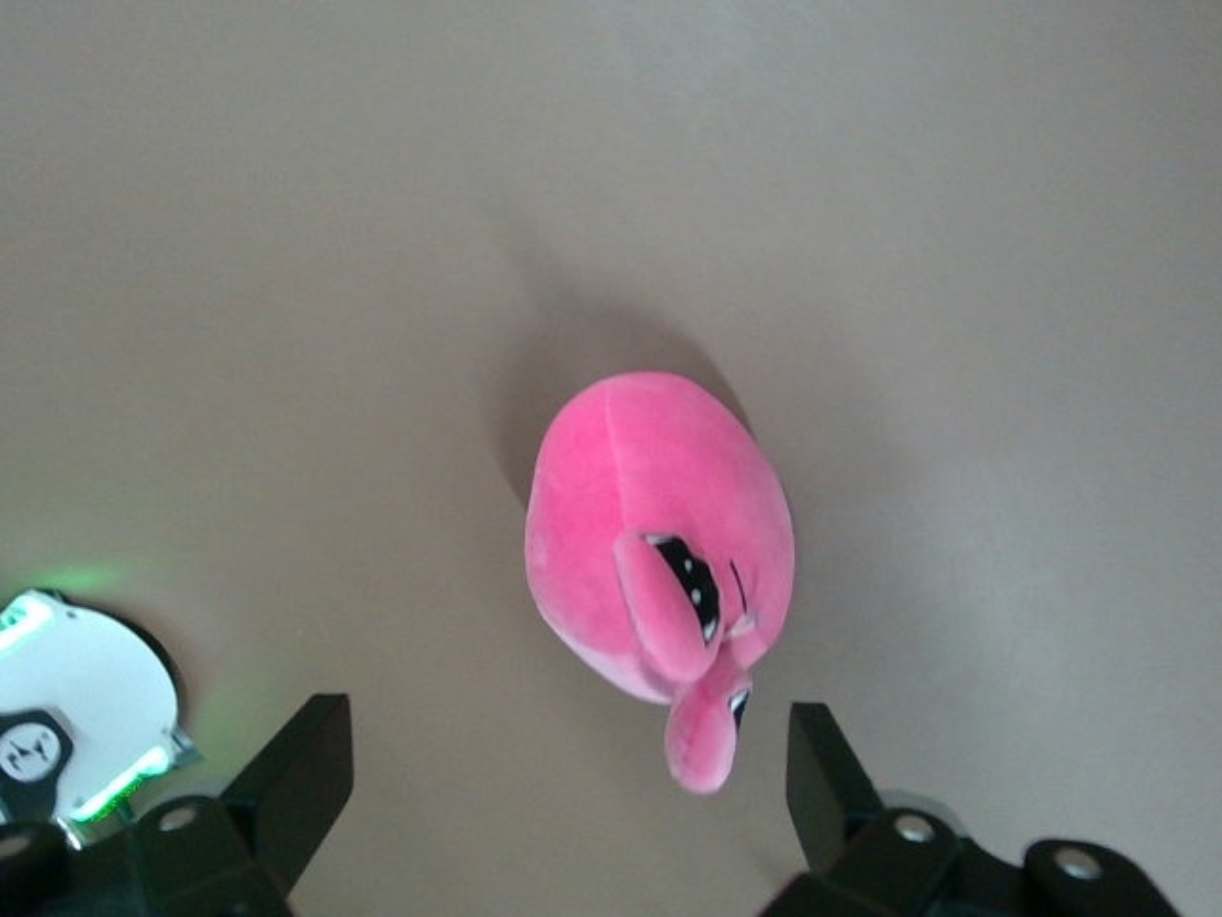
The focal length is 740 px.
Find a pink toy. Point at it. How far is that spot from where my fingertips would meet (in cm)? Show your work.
Where the fingertips would meet: pixel (569, 746), depth ≈ 16.4 cm
Pink toy: pixel (650, 526), depth ≈ 33.7 cm
Ahead = object depth - fingertip depth = 33.7 - 16.4 = 17.3 cm
Right of the fingertips ≈ 2.6 cm
Down from the fingertips ≈ -3.5 cm
Straight-line distance = sqrt(ahead^2 + right^2 + down^2) = sqrt(17.3^2 + 2.6^2 + (-3.5)^2) = 17.8 cm
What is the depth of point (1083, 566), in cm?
45.4
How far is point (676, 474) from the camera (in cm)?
36.0
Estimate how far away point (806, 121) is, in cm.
39.3
